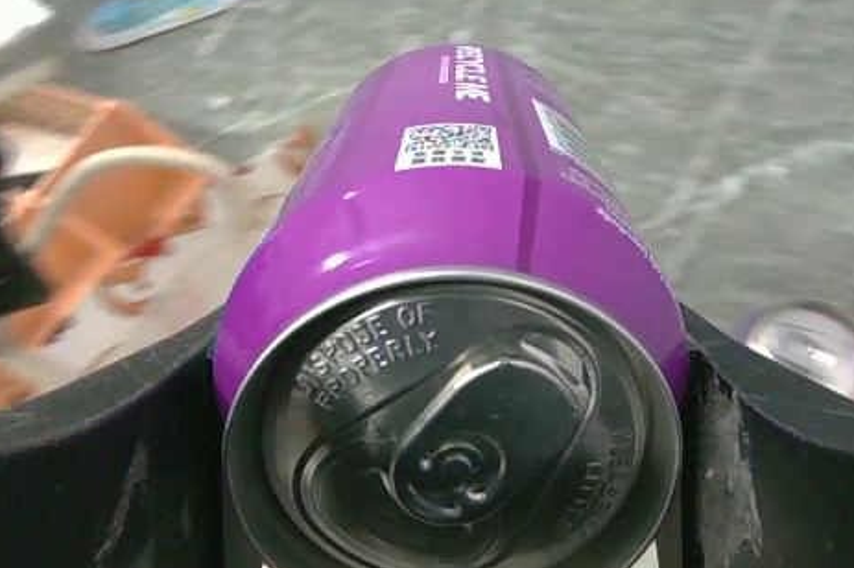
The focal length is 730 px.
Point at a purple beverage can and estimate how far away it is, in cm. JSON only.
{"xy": [452, 351], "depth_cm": 9.2}
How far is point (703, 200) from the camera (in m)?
0.486
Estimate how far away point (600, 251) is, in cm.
10.0
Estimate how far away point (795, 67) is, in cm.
54.0
